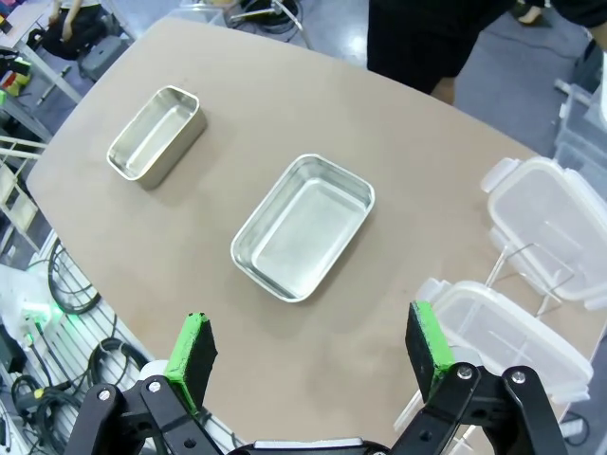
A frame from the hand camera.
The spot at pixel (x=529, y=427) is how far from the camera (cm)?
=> 6.4cm
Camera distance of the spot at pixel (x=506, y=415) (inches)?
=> 3.1in
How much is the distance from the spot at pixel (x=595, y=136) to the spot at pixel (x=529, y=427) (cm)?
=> 186.7cm
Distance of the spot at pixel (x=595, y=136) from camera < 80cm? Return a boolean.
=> False
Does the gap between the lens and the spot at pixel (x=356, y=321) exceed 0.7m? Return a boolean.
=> False
